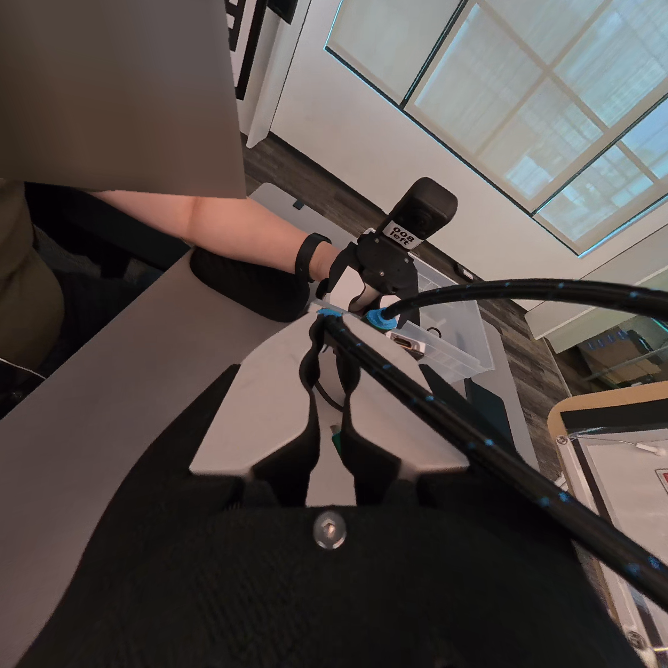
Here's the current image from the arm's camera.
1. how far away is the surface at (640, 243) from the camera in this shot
255.8 centimetres
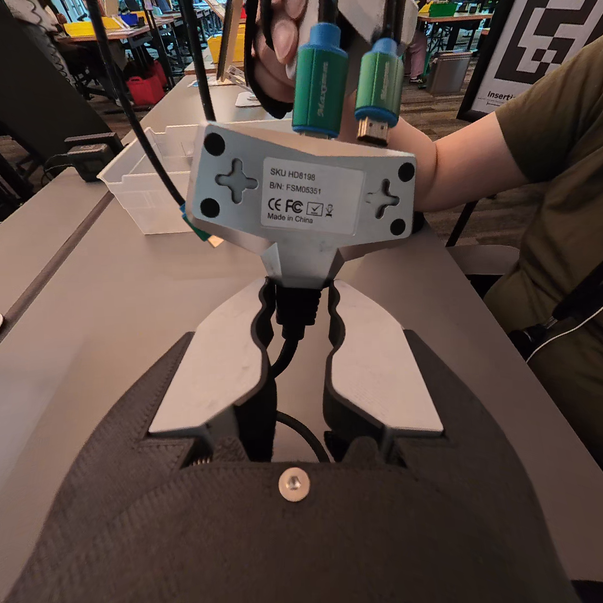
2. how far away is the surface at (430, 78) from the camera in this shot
346.8 centimetres
